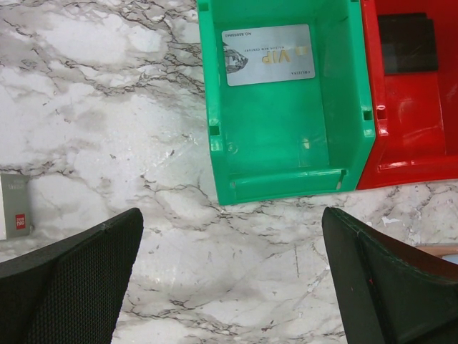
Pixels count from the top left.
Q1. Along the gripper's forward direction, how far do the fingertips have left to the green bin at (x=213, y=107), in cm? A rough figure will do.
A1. Roughly 9 centimeters.

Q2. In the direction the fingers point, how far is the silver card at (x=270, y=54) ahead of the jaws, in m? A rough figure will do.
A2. 0.20 meters in the pointing direction.

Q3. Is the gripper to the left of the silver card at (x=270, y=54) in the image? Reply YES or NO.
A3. YES

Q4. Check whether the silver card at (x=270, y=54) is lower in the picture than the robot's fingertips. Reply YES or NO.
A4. NO.

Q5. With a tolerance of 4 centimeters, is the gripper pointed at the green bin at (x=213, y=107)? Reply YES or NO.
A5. YES

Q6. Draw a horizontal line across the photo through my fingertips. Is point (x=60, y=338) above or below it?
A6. In the photo, point (x=60, y=338) is below the fingertips.

